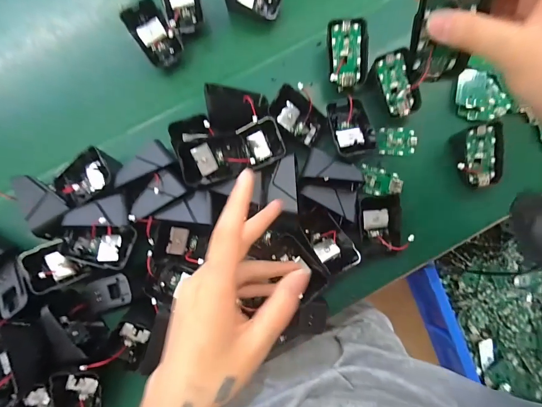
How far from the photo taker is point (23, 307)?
0.309 m

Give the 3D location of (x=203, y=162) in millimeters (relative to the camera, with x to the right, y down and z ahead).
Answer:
(-69, -42, 315)

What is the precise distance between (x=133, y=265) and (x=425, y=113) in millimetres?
370

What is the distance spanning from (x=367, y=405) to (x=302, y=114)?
31.1cm

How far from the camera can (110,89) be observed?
0.984 meters

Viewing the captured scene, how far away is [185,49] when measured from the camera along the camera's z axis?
382 millimetres

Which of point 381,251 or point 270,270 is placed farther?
point 381,251

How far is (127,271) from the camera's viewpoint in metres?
0.311

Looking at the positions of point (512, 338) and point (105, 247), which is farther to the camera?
point (512, 338)

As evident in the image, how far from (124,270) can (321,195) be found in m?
0.213

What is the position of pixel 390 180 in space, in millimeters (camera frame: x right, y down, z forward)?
(139, -27, 360)

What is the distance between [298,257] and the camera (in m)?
0.331

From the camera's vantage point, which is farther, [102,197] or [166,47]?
[166,47]

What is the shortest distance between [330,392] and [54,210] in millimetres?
358

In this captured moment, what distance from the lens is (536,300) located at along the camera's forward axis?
0.638 m

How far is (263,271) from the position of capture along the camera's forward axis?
0.837 ft

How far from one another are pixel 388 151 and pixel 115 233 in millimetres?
318

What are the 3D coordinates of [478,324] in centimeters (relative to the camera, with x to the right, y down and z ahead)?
(41.7, 24.2, 62.0)

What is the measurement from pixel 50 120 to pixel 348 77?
1.053m

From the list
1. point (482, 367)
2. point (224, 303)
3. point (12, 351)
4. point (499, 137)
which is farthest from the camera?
point (482, 367)

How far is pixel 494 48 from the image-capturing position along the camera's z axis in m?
0.192

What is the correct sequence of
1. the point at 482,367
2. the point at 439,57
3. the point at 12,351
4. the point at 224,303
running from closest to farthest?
the point at 224,303 < the point at 439,57 < the point at 12,351 < the point at 482,367

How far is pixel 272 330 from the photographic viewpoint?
0.202 meters
